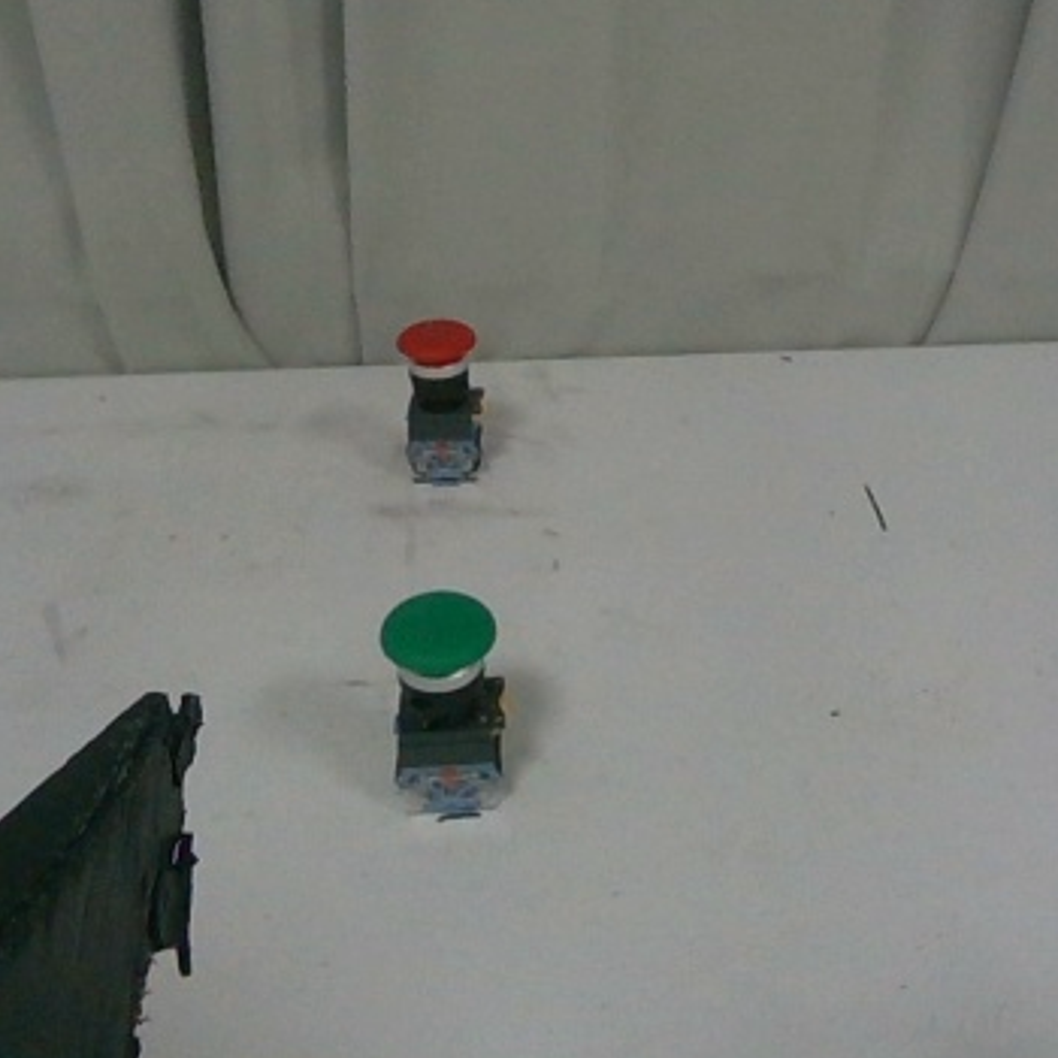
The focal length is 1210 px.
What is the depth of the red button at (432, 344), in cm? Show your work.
True size ≈ 3.8 cm
Edge pixels: (397, 344), (476, 344)
Apparent size = 476 - 397 = 79 px
Depth = focal length · true size / apparent size = 1210 · 3.8 / 79 = 58.2 cm
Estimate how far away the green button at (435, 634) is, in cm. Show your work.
True size ≈ 3.6 cm
Edge pixels: (388, 655), (488, 611)
Apparent size = √((488 - 388)² + (655 - 611)²) = 109 px
Depth = focal length · true size / apparent size = 1210 · 3.6 / 109 = 40.0 cm
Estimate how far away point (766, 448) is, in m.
0.628
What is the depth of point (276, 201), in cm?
63.9
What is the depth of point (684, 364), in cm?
70.8
